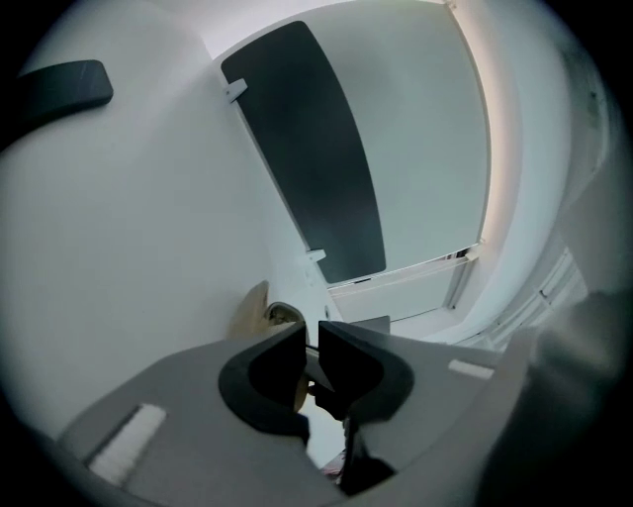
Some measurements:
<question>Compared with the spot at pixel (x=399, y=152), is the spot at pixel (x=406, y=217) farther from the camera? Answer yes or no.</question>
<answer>Yes</answer>
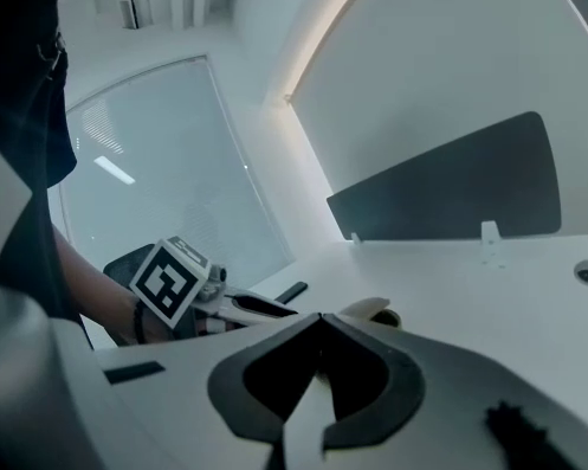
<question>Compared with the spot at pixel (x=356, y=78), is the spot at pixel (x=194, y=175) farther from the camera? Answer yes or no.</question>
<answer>Yes</answer>
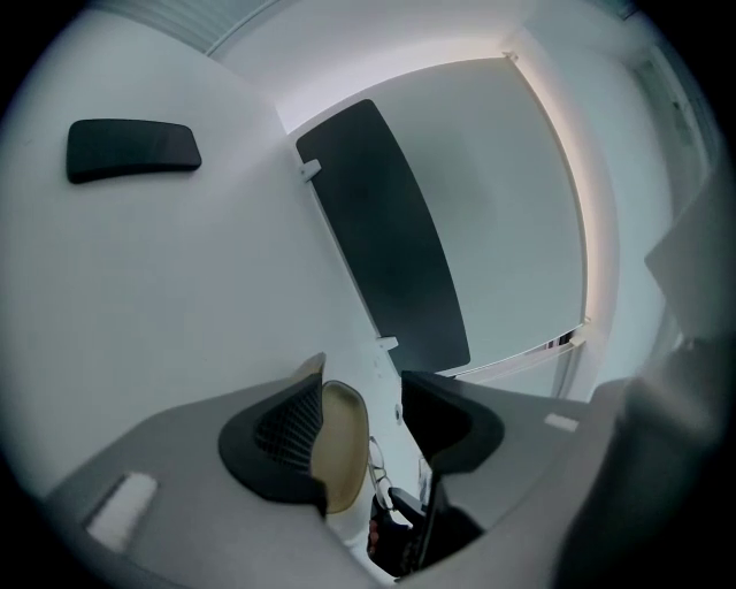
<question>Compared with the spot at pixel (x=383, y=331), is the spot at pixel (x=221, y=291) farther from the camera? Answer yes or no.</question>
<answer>No</answer>
